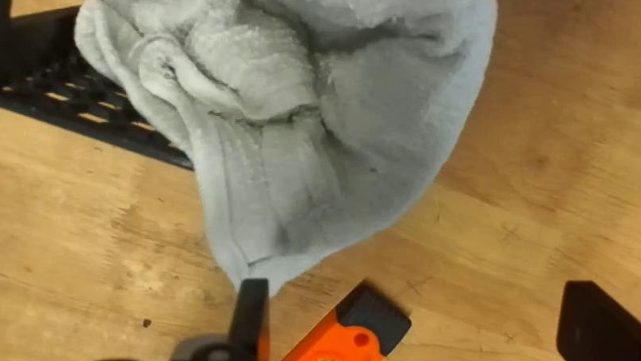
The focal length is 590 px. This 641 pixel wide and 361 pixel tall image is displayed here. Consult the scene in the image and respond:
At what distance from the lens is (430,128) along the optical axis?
177 millimetres

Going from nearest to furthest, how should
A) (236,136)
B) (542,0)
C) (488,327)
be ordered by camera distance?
(236,136), (542,0), (488,327)

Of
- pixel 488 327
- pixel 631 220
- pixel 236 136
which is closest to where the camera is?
pixel 236 136

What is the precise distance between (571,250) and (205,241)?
0.710 feet

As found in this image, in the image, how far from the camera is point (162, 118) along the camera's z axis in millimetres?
195

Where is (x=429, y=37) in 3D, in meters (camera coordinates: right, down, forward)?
(0.031, -0.040, 0.169)

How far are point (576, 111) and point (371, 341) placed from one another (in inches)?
6.81

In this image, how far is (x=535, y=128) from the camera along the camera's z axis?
1.059 feet

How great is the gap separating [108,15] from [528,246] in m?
0.258

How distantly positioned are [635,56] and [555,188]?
78mm

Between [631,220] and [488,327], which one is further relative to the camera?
[488,327]

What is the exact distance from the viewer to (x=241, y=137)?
0.627 feet

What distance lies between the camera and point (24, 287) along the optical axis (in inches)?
13.71

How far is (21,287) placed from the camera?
0.348 metres

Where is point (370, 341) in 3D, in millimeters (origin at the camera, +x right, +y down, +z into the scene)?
(30, 97, 348)

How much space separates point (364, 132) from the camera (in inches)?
7.27

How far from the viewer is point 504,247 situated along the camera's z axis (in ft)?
1.137

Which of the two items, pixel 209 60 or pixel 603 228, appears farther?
pixel 603 228

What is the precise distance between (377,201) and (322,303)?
18.5cm

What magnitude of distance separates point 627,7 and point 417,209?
14.5 cm

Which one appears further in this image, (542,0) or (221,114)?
(542,0)

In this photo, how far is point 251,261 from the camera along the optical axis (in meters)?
0.184

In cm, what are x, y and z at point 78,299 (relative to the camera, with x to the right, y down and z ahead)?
(-14.8, 7.3, 35.2)
